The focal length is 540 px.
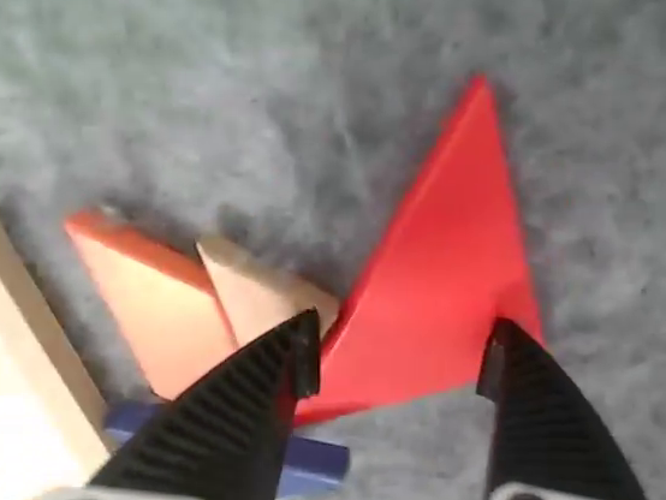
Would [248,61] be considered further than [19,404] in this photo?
No

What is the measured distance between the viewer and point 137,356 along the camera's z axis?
5.27 inches

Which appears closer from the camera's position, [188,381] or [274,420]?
[274,420]

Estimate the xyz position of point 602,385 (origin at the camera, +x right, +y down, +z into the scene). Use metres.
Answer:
(0.066, 0.033, 0.133)

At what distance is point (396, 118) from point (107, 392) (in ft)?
0.34

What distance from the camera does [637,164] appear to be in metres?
0.10

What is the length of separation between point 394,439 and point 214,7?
113 millimetres

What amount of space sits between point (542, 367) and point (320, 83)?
0.07 metres

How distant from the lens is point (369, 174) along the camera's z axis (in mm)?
109

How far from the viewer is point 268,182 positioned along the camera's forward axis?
112mm

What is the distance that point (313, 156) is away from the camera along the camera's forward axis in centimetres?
10.8

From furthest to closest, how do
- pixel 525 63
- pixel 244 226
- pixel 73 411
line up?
pixel 73 411 → pixel 244 226 → pixel 525 63

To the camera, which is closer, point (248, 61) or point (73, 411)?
point (248, 61)

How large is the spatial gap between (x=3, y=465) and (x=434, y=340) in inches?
5.11

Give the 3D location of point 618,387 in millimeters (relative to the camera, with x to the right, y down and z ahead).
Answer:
(69, 33, 133)

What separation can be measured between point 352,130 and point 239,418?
5.6 centimetres

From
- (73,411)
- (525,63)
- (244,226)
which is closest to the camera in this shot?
(525,63)

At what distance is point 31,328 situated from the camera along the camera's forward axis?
127 mm

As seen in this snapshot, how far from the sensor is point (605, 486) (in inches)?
3.06

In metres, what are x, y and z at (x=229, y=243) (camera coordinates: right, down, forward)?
(-0.023, -0.001, 0.120)

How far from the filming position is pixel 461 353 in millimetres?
131

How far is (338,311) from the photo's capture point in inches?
5.07

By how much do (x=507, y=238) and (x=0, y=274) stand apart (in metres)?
0.11
